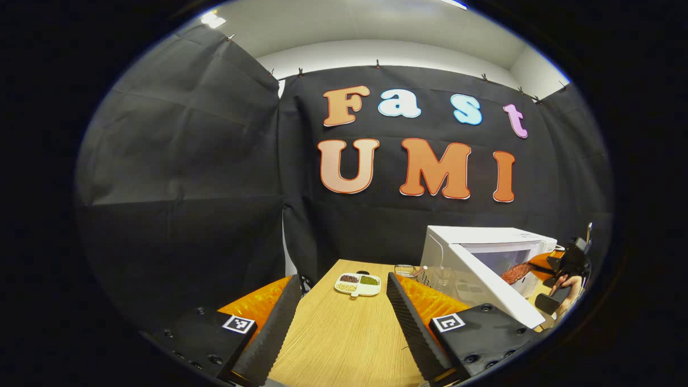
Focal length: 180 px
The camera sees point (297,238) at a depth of 103.8cm.
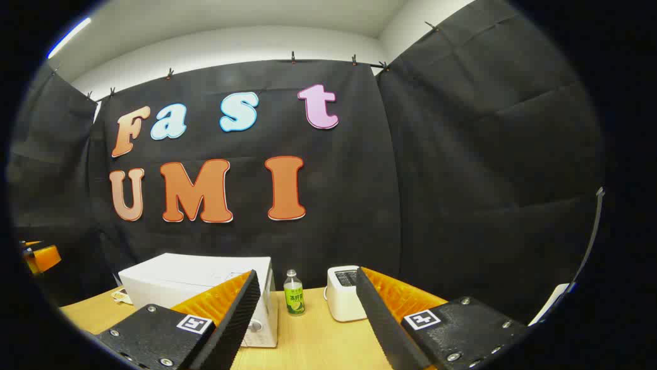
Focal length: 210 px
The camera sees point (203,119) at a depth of 83.4cm.
